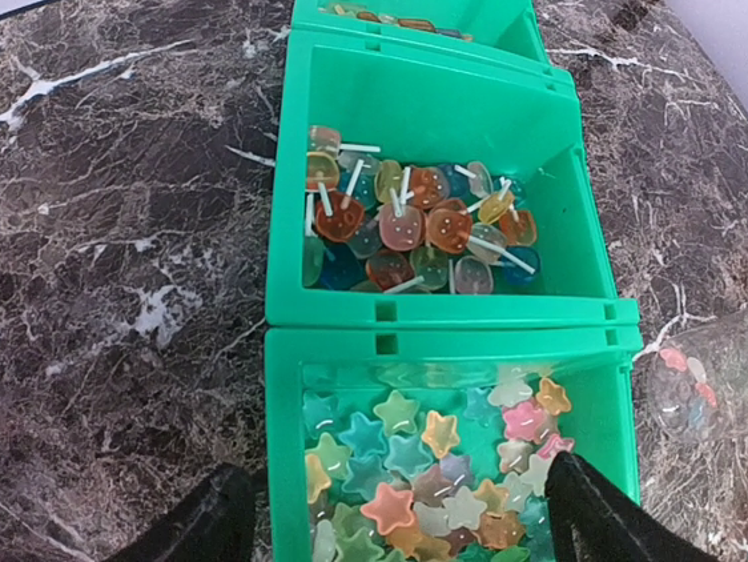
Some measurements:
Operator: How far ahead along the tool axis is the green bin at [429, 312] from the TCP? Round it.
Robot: That'd be 2 inches.
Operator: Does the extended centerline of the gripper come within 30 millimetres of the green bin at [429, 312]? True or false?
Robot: true
